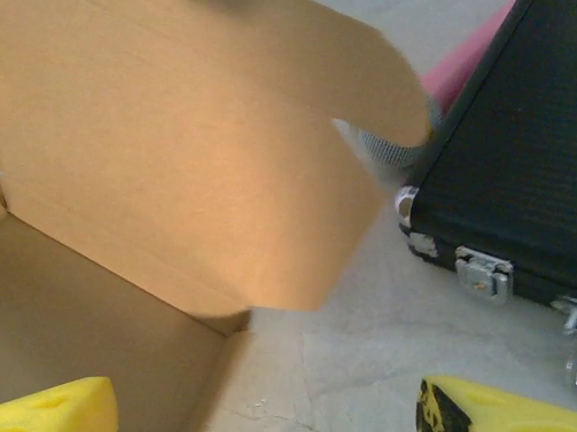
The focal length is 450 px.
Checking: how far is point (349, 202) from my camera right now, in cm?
21.2 cm.

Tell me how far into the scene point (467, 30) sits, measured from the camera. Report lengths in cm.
38.6 cm.

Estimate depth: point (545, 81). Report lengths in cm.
24.4 cm.

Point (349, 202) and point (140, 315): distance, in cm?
16.9 cm.

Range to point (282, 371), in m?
0.282 m.

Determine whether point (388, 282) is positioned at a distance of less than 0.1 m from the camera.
No.

